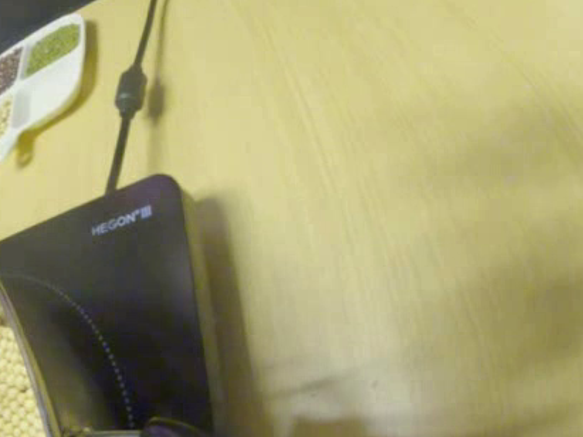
farther item, the point at [524, 244] vs the point at [101, 100] = the point at [101, 100]
measured depth of the point at [183, 126] = 29.2 centimetres
the point at [416, 342] camera range = 19.4 centimetres
the point at [175, 24] distance from lens = 35.0 centimetres
the point at [78, 273] compared to the point at [203, 420], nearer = the point at [203, 420]
point-to-point distance the point at [203, 420]–the point at [416, 342] = 10.1 centimetres
